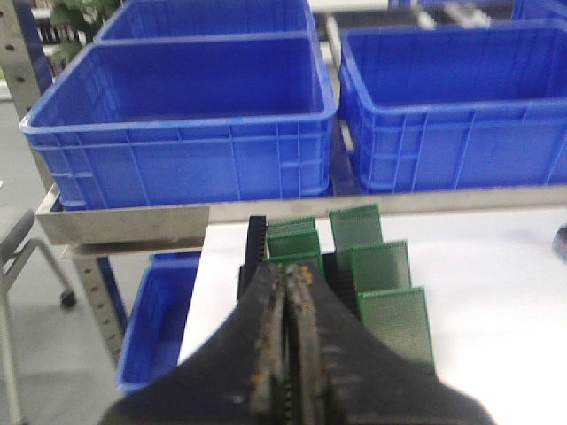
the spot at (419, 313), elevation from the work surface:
0.08m
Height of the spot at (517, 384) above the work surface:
0.00m
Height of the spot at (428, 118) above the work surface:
0.16m
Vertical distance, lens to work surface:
0.39m
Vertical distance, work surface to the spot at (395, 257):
0.09m
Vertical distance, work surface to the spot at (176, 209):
0.03m
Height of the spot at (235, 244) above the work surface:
0.00m
